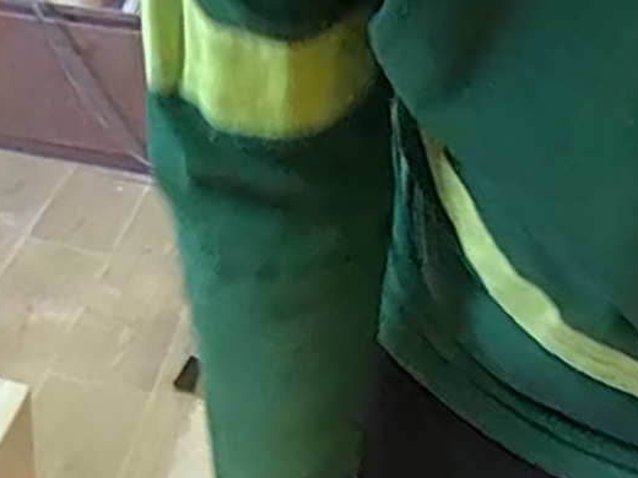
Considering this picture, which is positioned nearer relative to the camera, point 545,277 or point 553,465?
point 545,277

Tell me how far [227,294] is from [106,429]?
1153mm

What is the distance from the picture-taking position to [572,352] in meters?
0.427

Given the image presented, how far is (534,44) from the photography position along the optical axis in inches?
12.03

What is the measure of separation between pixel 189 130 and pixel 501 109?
0.149m

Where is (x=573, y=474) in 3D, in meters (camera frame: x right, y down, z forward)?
(0.145, 0.137, 0.541)

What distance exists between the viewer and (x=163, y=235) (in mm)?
2135

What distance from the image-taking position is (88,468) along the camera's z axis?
1416mm

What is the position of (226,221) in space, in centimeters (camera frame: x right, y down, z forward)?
(-4.4, -0.8, 43.4)

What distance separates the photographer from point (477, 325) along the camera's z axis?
512 millimetres

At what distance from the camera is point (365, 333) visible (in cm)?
48.3

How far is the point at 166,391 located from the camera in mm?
1635

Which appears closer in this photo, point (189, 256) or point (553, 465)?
point (189, 256)

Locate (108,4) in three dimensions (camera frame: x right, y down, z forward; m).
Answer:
(-0.520, -0.574, 2.259)

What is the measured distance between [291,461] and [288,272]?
10.0 cm

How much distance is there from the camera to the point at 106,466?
1.434 meters

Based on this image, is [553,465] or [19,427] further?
[19,427]

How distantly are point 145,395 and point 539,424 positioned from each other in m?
1.177

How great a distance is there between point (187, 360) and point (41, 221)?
64.7 cm

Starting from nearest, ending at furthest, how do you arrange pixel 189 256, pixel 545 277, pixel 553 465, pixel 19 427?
pixel 545 277
pixel 189 256
pixel 553 465
pixel 19 427

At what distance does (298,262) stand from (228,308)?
41mm

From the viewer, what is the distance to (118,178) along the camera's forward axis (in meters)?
2.258

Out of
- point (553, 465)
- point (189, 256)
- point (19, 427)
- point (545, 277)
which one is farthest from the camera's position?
point (19, 427)
